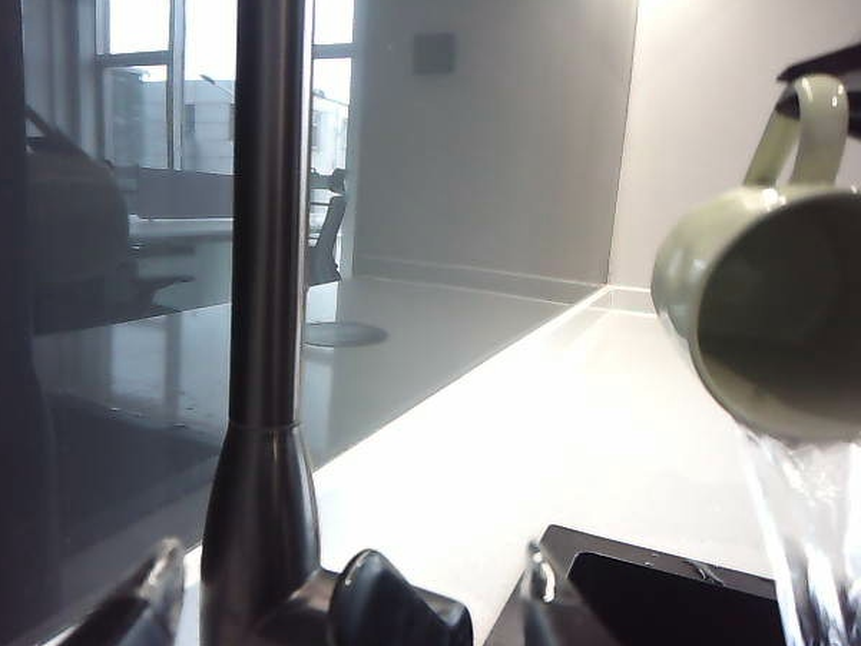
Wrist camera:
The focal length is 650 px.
range to the faucet column at pixel [267, 291] from gripper tips (mm) ... 115
sideways alignment to the mug at pixel [775, 307] (mm; use signs: + is right) ... 165
remaining gripper advance to the mug at pixel [775, 307] (mm) ... 186
